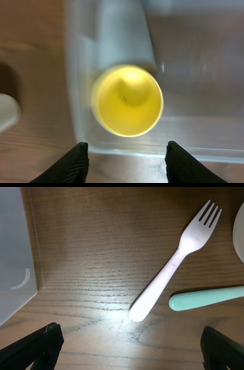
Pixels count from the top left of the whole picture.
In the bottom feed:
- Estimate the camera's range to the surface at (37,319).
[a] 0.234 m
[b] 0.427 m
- [a] 0.234 m
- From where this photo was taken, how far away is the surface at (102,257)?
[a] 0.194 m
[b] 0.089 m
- [a] 0.194 m
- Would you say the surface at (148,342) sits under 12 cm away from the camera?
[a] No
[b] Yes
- [a] No
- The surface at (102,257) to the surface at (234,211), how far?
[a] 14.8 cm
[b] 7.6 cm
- [a] 14.8 cm
